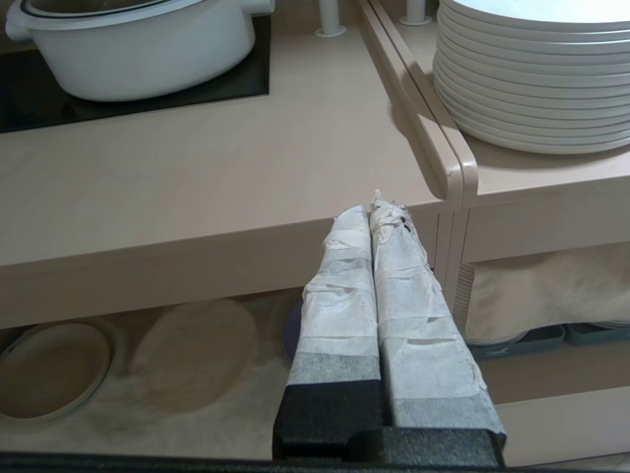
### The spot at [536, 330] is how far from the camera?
The depth is 28.0 inches.

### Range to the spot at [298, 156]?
Approximately 17.7 inches.

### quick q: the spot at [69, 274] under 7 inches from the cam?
No.

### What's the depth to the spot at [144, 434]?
Somewhere near 27.2 inches.

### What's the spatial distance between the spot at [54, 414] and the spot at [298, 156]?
Close to 24.3 inches.

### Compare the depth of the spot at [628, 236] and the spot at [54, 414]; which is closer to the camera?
The spot at [628, 236] is closest.

